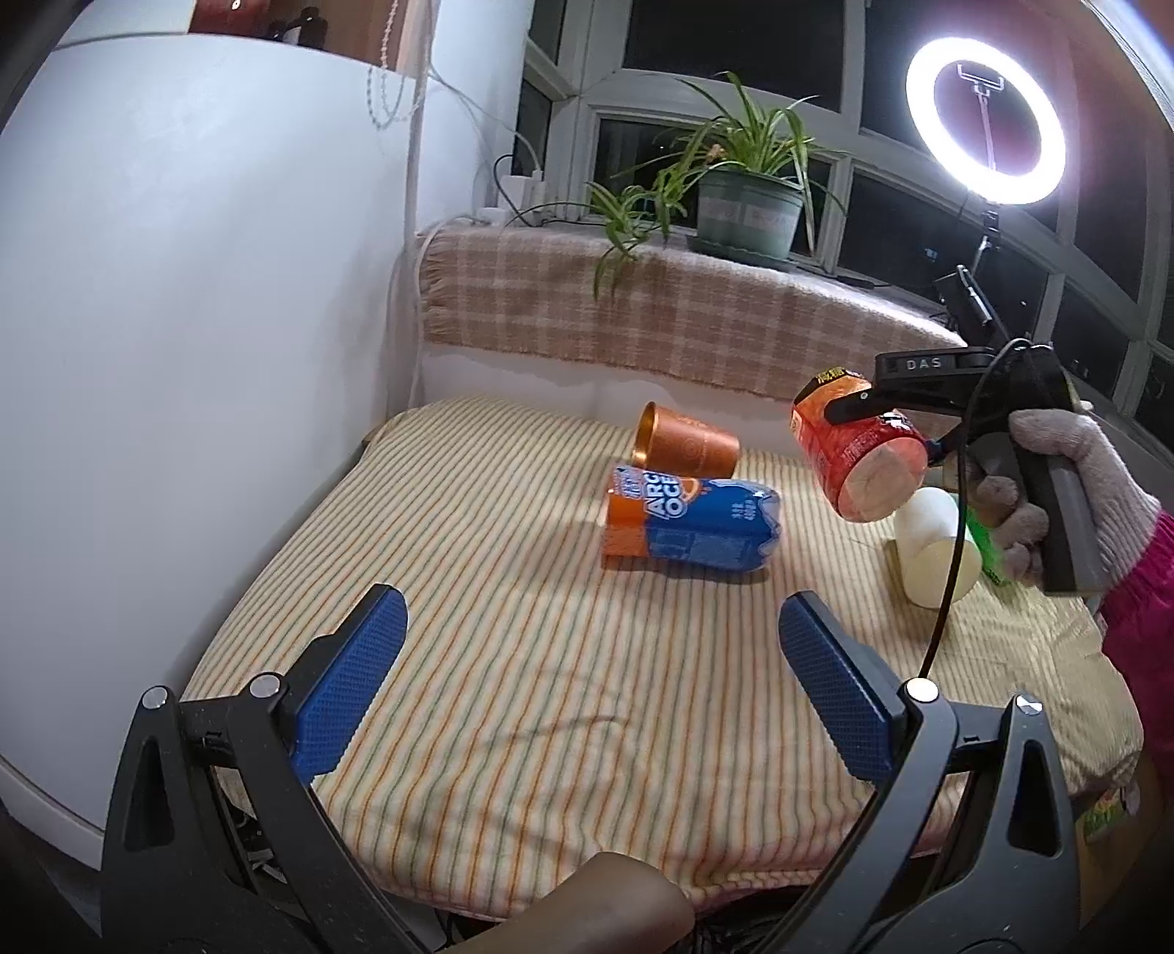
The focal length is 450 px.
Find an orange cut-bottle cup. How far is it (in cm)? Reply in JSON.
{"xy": [679, 445], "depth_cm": 36.4}
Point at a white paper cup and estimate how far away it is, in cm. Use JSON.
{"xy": [927, 521], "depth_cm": 28.8}
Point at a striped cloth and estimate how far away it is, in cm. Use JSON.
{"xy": [560, 710], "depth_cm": 21.0}
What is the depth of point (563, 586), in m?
0.287
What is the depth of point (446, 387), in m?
0.523
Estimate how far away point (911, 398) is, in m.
0.214
